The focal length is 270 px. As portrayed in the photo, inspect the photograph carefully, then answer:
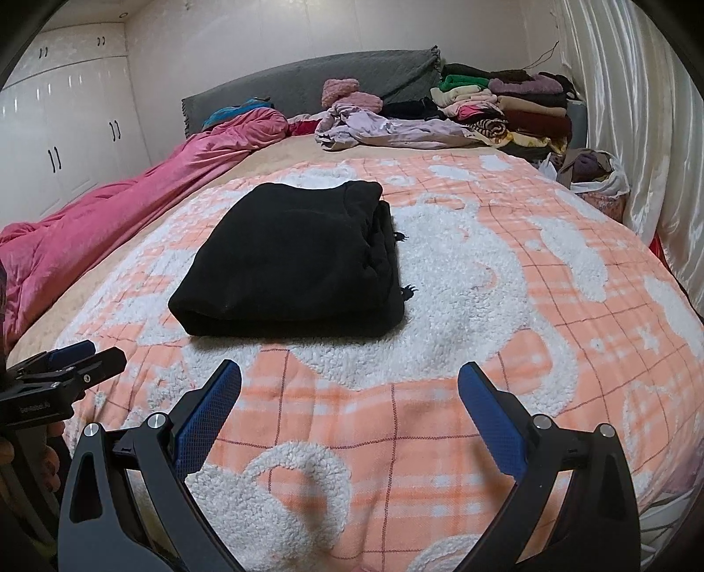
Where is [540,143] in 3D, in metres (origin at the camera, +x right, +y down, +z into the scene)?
(1.167, -0.893, 1.166)

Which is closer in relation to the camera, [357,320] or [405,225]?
[357,320]

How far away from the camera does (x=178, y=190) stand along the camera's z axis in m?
0.737

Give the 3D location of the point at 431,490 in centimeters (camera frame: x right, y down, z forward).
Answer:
(4.7, 11.5, 11.7)

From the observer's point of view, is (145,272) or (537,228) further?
(145,272)

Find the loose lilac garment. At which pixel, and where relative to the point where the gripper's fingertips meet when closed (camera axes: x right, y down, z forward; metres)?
[387, 127], offset (0.147, -0.667, 0.784)

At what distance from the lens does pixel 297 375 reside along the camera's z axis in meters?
0.184

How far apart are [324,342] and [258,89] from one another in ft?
7.409

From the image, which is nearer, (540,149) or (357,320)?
(357,320)

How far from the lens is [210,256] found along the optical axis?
22.4 centimetres

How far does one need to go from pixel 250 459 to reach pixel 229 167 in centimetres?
116.2

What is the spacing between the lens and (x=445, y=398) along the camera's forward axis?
154 mm

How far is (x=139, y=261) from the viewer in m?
0.393

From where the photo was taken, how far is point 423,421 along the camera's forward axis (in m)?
0.147

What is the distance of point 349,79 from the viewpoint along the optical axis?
1.387 metres

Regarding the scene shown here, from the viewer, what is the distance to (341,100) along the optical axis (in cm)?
147.4

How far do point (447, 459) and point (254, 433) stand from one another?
4.92 inches

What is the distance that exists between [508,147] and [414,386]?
1.646 m
